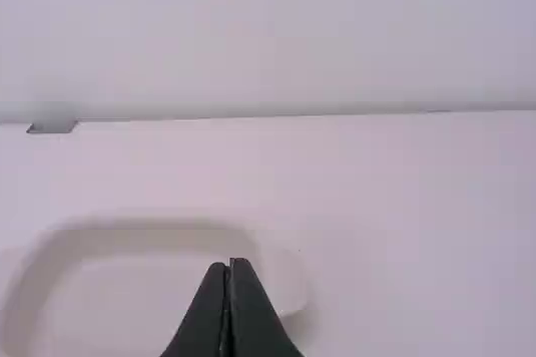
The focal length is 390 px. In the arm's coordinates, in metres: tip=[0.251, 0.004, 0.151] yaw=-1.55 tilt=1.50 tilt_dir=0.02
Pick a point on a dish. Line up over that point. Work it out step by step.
Dish: pixel (5, 294)
Where the gripper would land: below the image
Error right in the image ≈ -0.160 m
Error up in the image ≈ 0.116 m
Image right, in the arm's axes = (cos(yaw), sin(yaw)) = (cos(-1.55), sin(-1.55)) = (0.021, -1.000)
Image up, in the arm's axes = (-sin(yaw), cos(yaw)) = (1.000, 0.021)
Move = error right · image right + error up · image up = -0.160 · (0.021, -1.000) + 0.116 · (1.000, 0.021) = (0.113, 0.162) m
New position = tip + move = (0.251, 0.004) + (0.113, 0.162) = (0.364, 0.166) m
Distance to move = √(0.113² + 0.162²) = 0.198 m
Already lined up (within 0.02 m)? 0.198 ≥ 0.02, so no
